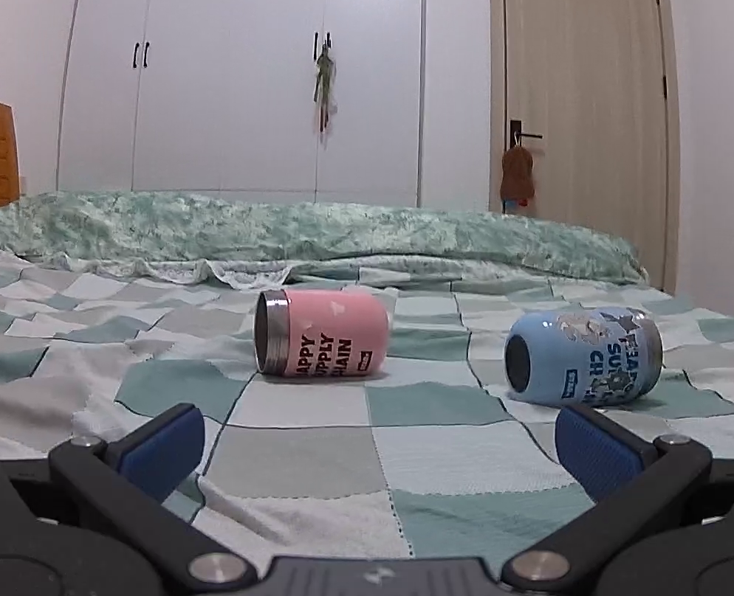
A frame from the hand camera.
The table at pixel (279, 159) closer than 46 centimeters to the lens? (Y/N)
I'd need a view that shows the table, and this one doesn't.
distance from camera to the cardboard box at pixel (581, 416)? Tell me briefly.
I don't see the cardboard box anywhere in the frame.
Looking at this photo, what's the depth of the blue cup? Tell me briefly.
The depth is 38.3 centimeters.
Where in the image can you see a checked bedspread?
(309, 443)
